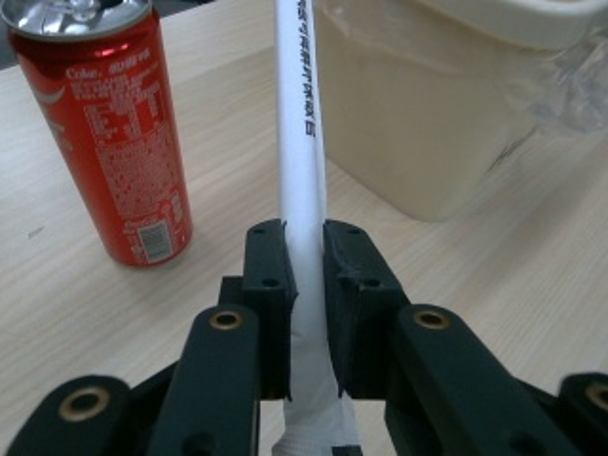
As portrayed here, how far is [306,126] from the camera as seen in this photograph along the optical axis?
13.2cm

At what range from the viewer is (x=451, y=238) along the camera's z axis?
290 millimetres

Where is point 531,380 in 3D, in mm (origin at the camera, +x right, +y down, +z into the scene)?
(122, 83, 232)

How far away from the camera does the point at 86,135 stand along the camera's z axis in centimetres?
16.2

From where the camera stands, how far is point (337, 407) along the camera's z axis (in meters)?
0.086

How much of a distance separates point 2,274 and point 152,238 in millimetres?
100

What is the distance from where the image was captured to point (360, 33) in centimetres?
23.0

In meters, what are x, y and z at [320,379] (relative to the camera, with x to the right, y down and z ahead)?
(0.003, 0.032, 0.089)

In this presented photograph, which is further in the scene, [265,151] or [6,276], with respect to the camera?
[265,151]

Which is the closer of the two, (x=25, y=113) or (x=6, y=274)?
(x=6, y=274)

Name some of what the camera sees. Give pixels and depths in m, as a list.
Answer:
- long white paper-wrapped stick [299,122]: 0.132 m
- cream plastic bin [449,94]: 0.221 m
- red soda can [105,130]: 0.162 m

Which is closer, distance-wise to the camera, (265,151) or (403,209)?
(403,209)

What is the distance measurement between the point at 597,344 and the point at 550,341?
0.028 metres

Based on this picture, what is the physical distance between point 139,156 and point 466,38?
0.160 m

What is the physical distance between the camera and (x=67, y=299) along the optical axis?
0.228 meters

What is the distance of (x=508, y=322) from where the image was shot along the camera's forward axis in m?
0.253

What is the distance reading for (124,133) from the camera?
0.167 metres

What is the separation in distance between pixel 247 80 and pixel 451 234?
0.750 feet
